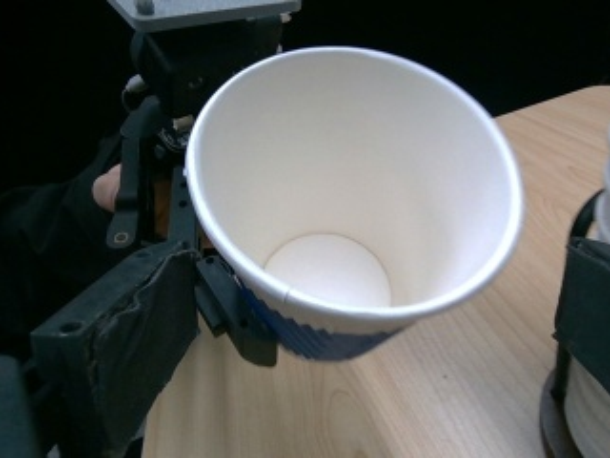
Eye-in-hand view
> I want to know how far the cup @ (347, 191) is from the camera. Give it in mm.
approximately 142 millimeters
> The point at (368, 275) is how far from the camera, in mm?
approximately 145 millimeters
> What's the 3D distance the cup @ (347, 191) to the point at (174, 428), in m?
approximately 0.217 meters
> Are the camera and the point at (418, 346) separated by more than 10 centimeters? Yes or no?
yes
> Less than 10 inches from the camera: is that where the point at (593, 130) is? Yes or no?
no
